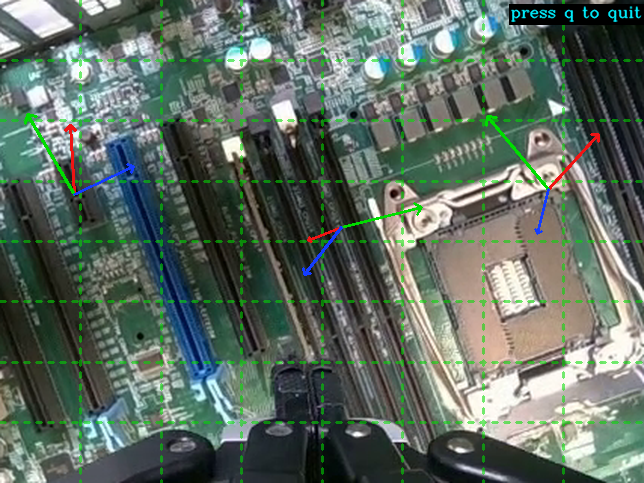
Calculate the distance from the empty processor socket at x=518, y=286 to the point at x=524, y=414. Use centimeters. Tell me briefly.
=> Estimated: 4.5 centimetres.
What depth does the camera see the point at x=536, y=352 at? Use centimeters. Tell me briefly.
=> I'd estimate 22.5 centimetres.
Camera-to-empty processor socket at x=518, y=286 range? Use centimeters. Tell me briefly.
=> Roughly 22.5 centimetres from the viewpoint.
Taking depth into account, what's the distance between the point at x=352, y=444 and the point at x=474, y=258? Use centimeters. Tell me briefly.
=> Around 12.5 centimetres.
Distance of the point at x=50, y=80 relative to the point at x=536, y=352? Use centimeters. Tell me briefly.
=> Just about 20.4 centimetres.
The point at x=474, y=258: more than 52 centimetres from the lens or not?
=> no
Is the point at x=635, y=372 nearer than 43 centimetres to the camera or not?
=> yes
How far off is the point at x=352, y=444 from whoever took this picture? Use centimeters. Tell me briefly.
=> Looks like 11.1 centimetres.
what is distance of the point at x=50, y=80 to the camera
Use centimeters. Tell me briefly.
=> Approximately 20.8 centimetres.
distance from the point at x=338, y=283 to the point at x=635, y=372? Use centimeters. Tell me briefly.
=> It comes to 10.6 centimetres.
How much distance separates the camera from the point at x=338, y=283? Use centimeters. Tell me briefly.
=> Depth: 21.7 centimetres.
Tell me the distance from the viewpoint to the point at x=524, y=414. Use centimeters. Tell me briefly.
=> Roughly 21.9 centimetres from the viewpoint.
